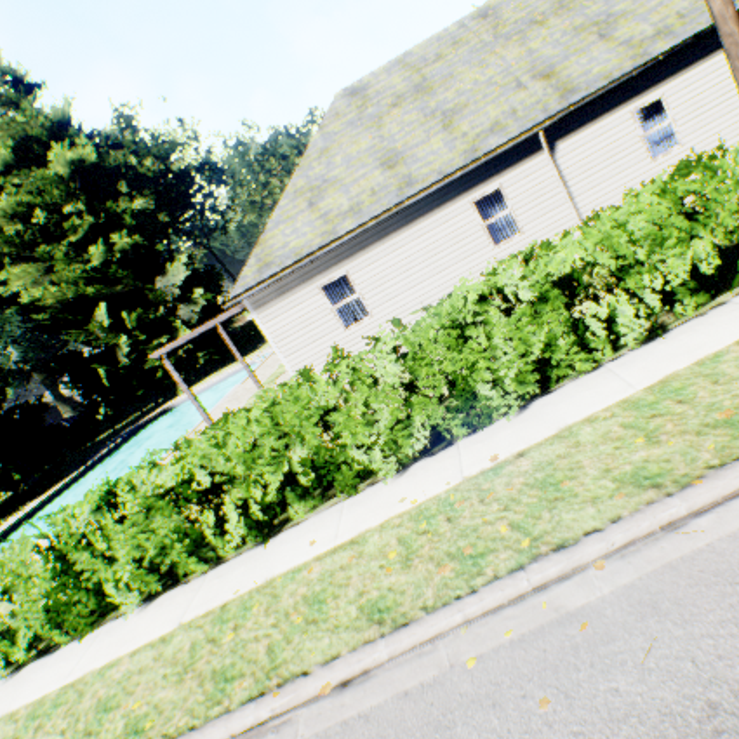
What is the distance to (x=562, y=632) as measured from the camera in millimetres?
3856

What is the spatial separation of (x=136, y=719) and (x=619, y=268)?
7.34m

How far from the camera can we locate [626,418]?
5589mm

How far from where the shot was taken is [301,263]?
1592 cm

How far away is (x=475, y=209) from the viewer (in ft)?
50.7

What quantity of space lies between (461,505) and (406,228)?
1128 cm

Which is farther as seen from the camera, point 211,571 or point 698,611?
point 211,571

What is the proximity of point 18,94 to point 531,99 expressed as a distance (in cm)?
3843

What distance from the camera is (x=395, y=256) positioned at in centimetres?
1604

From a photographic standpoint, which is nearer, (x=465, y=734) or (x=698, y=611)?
(x=698, y=611)

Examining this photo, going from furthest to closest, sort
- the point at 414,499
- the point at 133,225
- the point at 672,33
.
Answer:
the point at 133,225
the point at 672,33
the point at 414,499

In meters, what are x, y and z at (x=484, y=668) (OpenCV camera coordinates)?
(0.85, 2.16, 4.00)

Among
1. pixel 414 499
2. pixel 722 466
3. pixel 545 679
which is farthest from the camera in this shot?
pixel 414 499

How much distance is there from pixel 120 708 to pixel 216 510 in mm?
3141

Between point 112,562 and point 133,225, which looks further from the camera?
point 133,225

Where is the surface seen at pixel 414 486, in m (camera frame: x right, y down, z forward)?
(0.61, 1.46, 7.05)

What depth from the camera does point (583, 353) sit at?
22.6 ft

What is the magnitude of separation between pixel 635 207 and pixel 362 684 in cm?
607

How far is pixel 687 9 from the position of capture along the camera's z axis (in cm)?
1399

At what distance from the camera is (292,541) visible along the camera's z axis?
765cm

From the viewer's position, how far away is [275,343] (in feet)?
56.1

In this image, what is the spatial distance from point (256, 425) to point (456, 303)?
10.3 ft

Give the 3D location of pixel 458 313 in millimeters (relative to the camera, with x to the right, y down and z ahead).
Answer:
(1157, -714, 6952)
